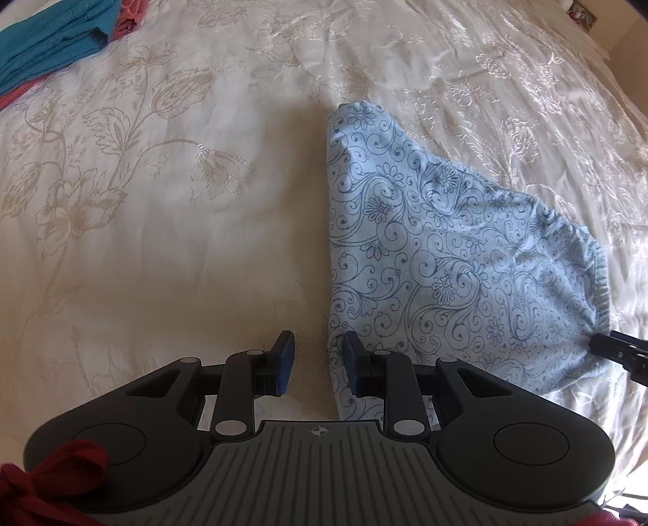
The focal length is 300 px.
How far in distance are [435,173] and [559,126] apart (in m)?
0.277

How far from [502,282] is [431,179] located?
0.274 feet

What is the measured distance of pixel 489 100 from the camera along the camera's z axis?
0.251 meters

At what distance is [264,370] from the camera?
0.323 ft

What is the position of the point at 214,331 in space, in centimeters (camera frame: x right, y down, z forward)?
(-6.0, 3.4, 16.3)

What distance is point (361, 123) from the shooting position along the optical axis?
17.2 cm

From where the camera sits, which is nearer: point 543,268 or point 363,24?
point 543,268

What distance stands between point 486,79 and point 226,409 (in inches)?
15.38

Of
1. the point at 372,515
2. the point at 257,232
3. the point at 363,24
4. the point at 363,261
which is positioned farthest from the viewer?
the point at 363,24

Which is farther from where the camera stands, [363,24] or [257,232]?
[363,24]

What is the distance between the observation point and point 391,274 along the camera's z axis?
155 millimetres

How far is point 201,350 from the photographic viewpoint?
0.521 feet

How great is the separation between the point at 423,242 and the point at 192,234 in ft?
0.447

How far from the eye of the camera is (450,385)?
7.6 cm

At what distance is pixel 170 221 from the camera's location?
0.175m

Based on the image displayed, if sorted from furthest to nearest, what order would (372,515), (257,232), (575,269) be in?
(575,269) → (257,232) → (372,515)

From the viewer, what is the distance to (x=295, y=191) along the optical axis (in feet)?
0.633

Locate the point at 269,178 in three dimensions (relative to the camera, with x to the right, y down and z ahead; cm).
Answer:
(-3.4, -6.2, 19.3)

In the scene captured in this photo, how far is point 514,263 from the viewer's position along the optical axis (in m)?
0.181

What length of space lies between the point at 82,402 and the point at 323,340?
0.168m

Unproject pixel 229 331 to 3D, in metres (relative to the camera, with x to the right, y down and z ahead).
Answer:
(-0.051, 0.034, 0.164)

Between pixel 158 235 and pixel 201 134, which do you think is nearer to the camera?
pixel 158 235

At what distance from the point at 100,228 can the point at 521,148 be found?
15.05 inches
